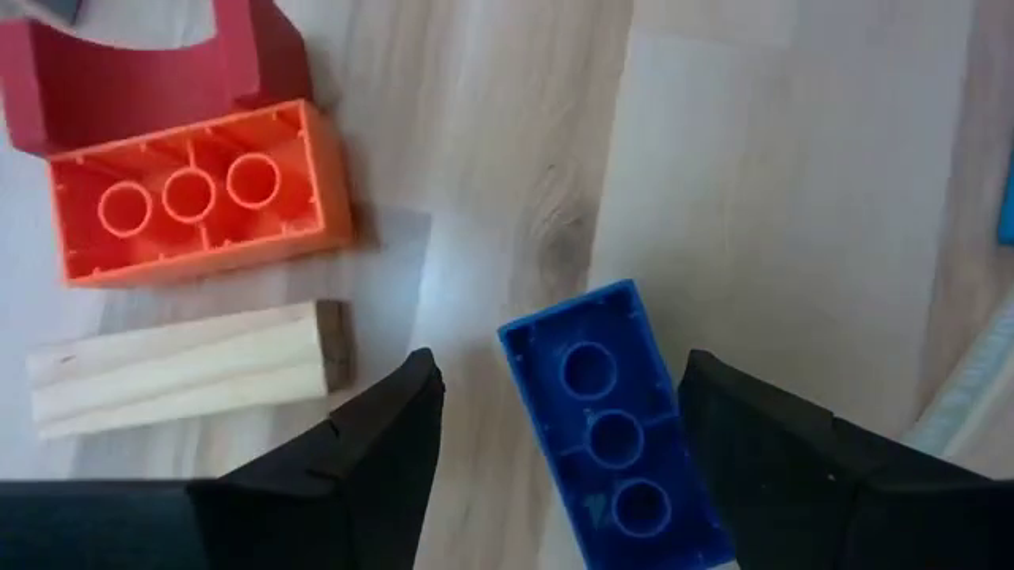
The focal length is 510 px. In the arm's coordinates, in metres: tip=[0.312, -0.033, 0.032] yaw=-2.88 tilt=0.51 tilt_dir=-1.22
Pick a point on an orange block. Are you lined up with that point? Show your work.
Orange block: pixel (192, 197)
Spot straight below the gripper: (558, 379)
Gap right in the image ≈ -0.086 m
Gap up in the image ≈ 0.044 m
Image right, in the arm's axes = (cos(yaw), sin(yaw)) = (cos(-2.88), sin(-2.88)) = (-0.966, -0.259)
Image up, in the arm's axes = (-sin(yaw), cos(yaw)) = (0.259, -0.966)
Move = gap right × image right + gap up × image up = -0.086 × (-0.966, -0.259) + 0.044 × (0.259, -0.966) = (0.094, -0.020) m
Target = tip + move = (0.312, -0.033) + (0.094, -0.020) = (0.406, -0.053) m
Distance to move = √(0.094² + (-0.020)²) = 0.096 m
Lined up (within 0.02 m)? 0.096 ≥ 0.02, so no
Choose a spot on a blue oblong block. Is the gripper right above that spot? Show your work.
Blue oblong block: pixel (610, 428)
Spot straight below the gripper: (558, 379)
Gap right in the image ≈ 0.011 m
Gap up in the image ≈ -0.010 m
Image right, in the arm's axes = (cos(yaw), sin(yaw)) = (cos(-2.88), sin(-2.88)) = (-0.966, -0.259)
Image up, in the arm's axes = (-sin(yaw), cos(yaw)) = (0.259, -0.966)
Move = gap right × image right + gap up × image up = 0.011 × (-0.966, -0.259) + (-0.010) × (0.259, -0.966) = (-0.013, 0.007) m
Target = tip + move = (0.312, -0.033) + (-0.013, 0.007) = (0.299, -0.026) m
Distance to move = √((-0.013)² + 0.007²) = 0.015 m
Lined up (within 0.02 m)? 0.015 < 0.02, so yes
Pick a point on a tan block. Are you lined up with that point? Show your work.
Tan block: pixel (182, 368)
Spot straight below the gripper: (558, 379)
Gap right in the image ≈ -0.090 m
Gap up in the image ≈ 0.003 m
Image right, in the arm's axes = (cos(yaw), sin(yaw)) = (cos(-2.88), sin(-2.88)) = (-0.966, -0.259)
Image up, in the arm's axes = (-sin(yaw), cos(yaw)) = (0.259, -0.966)
Move = gap right × image right + gap up × image up = -0.090 × (-0.966, -0.259) + 0.003 × (0.259, -0.966) = (0.088, 0.020) m
Target = tip + move = (0.312, -0.033) + (0.088, 0.020) = (0.400, -0.013) m
Distance to move = √(0.088² + 0.020²) = 0.090 m
Lined up (within 0.02 m)? 0.090 ≥ 0.02, so no
